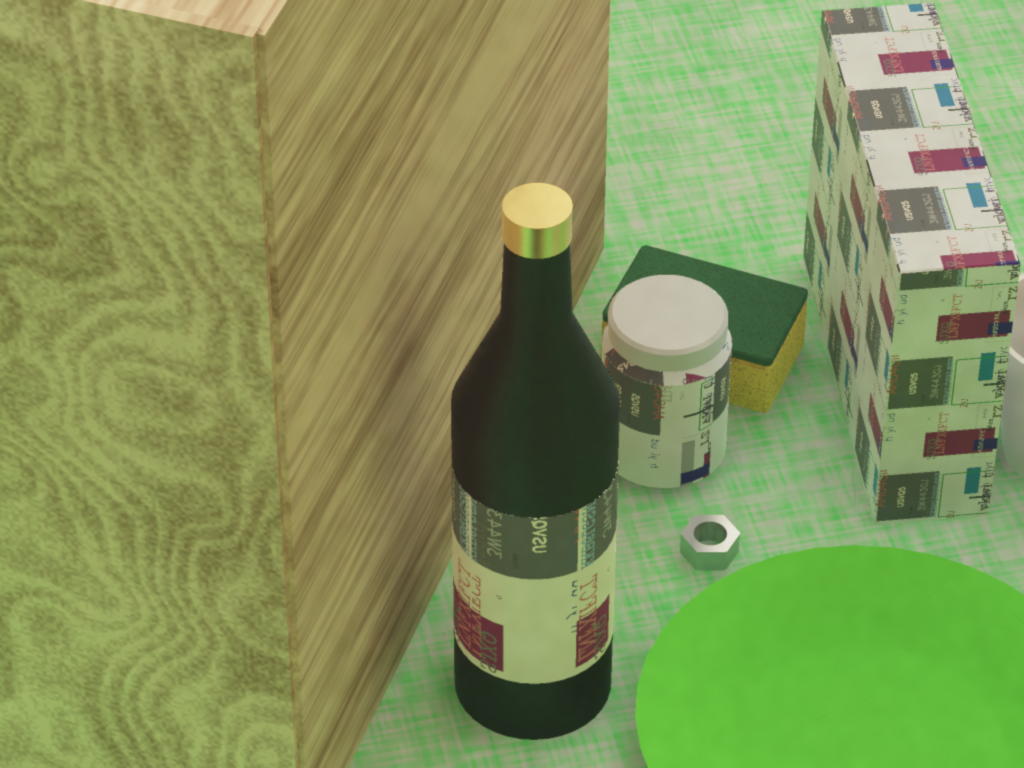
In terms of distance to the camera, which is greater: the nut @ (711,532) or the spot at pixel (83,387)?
The nut @ (711,532).
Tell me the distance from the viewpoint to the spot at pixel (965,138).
1.79 m.
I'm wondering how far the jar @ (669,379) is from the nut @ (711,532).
0.08 m.
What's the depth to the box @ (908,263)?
1.72 m.
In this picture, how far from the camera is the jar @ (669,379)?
1.79 m.
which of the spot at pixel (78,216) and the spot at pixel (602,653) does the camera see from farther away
The spot at pixel (602,653).
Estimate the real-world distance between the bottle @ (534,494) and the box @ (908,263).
0.23 m.
